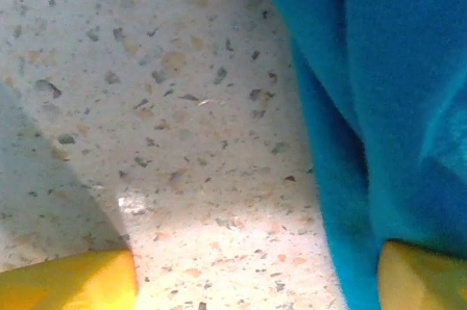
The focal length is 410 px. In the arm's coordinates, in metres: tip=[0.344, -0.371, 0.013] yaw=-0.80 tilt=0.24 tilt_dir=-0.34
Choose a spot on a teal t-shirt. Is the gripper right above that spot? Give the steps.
Teal t-shirt: at (457, 51)
Spot straight below the gripper: (252, 257)
Gap right in the picture ~ 0.033 m
Gap up in the picture ~ 0.050 m
Picture right, in the arm's axes = (cos(yaw), sin(yaw)) = (cos(-0.80), sin(-0.80)) = (0.697, -0.717)
Picture up, in the arm's axes = (-sin(yaw), cos(yaw)) = (0.717, 0.697)
Move = gap right * picture right + gap up * picture up = 0.033 * (0.697, -0.717) + 0.050 * (0.717, 0.697) = (0.059, 0.011) m
Target = tip + move = (0.344, -0.371) + (0.059, 0.011) = (0.403, -0.360) m
Distance to move = sqrt(0.059**2 + 0.011**2) = 0.060 m
Lined up (within 0.02 m)? 0.060 >= 0.02, so no
